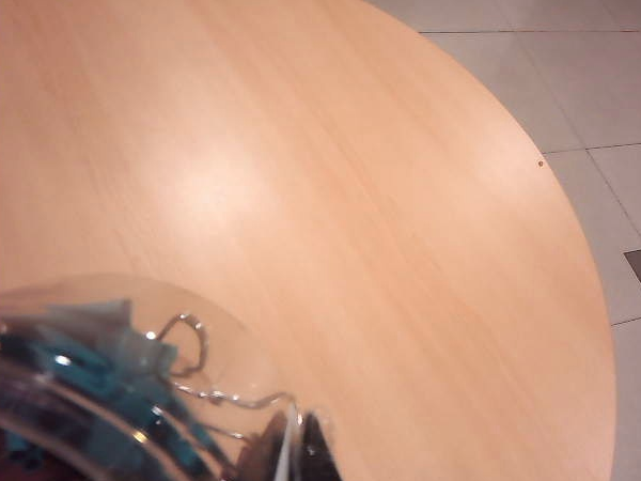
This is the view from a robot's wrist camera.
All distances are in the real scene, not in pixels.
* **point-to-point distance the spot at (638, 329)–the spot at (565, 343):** 1.19 m
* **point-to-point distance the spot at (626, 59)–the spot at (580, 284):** 2.18 m
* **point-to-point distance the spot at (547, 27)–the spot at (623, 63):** 0.37 m
